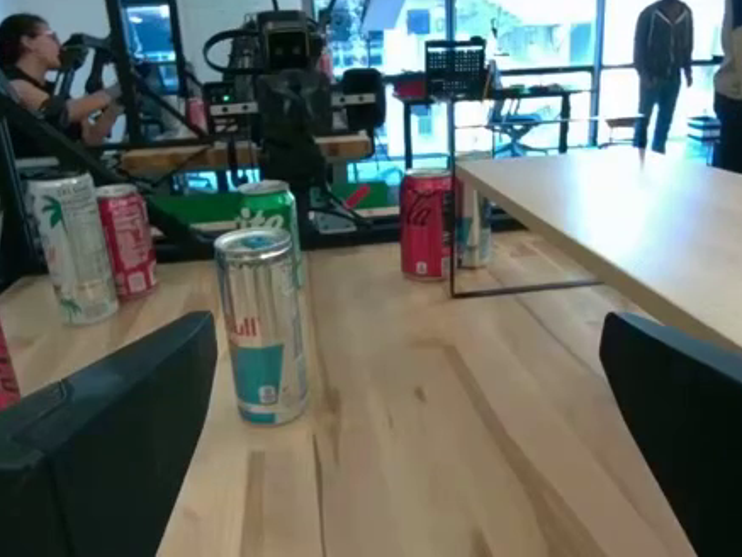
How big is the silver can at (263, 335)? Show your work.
Real span ≈ 13.9 cm
Edge pixels: (251, 230), (274, 424)
Span in pixels = √((274 − 251)² + (424 − 230)²) = 195 px
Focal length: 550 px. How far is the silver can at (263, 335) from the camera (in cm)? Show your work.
Distance from the camera = focal length × real span / span in pixels = 550 × 13.9 / 195 = 39.2 cm
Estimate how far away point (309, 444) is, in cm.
37.8
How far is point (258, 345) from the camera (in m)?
0.374
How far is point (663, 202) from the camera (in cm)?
36.6
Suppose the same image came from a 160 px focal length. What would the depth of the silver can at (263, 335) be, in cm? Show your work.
Distance from the camera = focal length × real span / span in pixels = 160 × 13.9 / 195 = 11.4 cm
